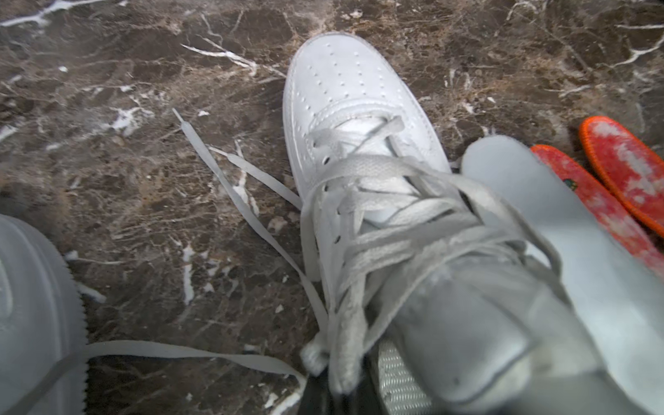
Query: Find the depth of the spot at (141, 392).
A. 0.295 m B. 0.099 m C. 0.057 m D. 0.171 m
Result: D. 0.171 m
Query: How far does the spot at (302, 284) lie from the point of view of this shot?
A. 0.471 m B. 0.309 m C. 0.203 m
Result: C. 0.203 m
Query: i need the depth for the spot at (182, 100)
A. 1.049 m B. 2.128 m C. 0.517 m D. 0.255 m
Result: D. 0.255 m
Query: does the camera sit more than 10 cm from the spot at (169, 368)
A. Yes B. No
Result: A. Yes
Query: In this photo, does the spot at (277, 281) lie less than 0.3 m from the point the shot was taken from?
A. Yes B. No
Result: A. Yes
